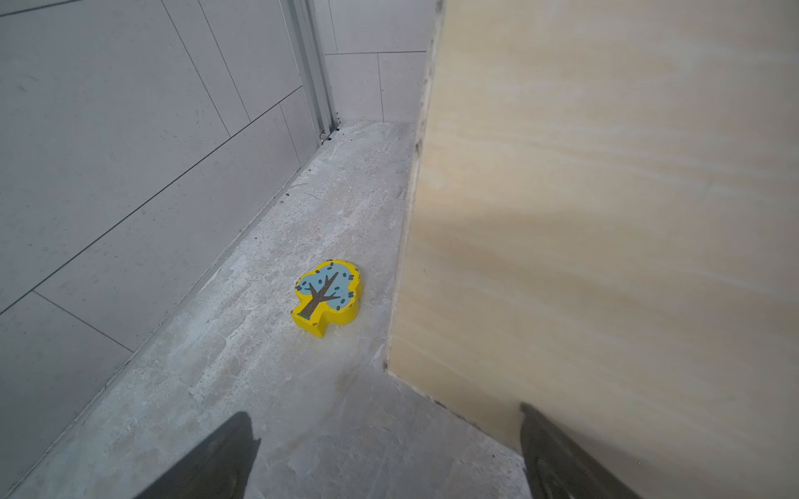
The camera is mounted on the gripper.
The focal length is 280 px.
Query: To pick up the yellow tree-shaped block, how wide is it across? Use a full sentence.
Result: Edge to edge, the yellow tree-shaped block spans 2.0 in.
